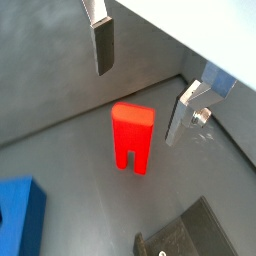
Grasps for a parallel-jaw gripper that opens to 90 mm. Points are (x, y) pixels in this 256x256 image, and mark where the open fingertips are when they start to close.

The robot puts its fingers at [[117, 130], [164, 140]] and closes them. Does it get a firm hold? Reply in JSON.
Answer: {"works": false, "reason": "finger_hits_object"}

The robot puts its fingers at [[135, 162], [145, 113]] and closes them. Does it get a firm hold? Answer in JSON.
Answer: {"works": true}

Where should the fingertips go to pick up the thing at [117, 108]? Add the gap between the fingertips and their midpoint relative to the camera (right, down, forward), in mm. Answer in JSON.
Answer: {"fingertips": [[107, 146], [157, 128]], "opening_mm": 72, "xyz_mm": [12, 8, 213]}

